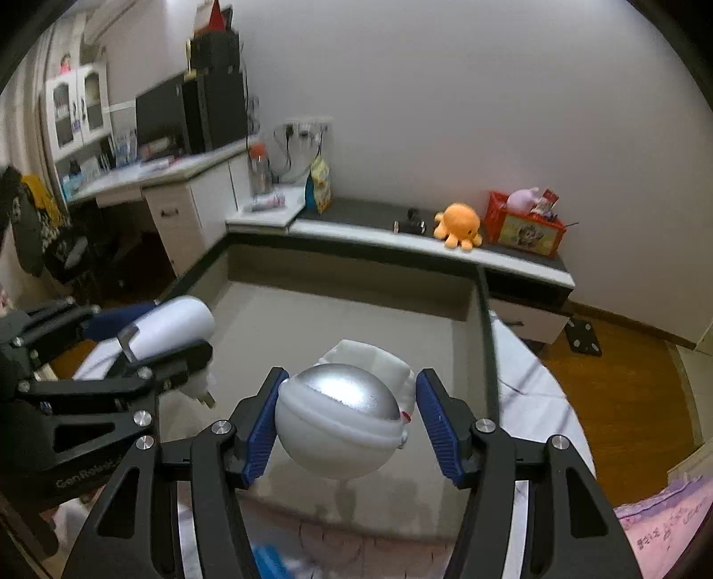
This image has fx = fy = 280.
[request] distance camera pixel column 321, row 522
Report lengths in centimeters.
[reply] 13.3 cm
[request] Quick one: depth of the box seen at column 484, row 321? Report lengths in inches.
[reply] 7.9 in
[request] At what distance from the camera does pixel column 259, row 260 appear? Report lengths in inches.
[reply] 11.7 in
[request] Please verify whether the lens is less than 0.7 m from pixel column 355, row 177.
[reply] nope
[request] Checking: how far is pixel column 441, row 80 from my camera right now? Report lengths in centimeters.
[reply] 77.9 cm
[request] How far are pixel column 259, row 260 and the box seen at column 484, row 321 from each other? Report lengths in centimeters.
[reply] 23.9 cm
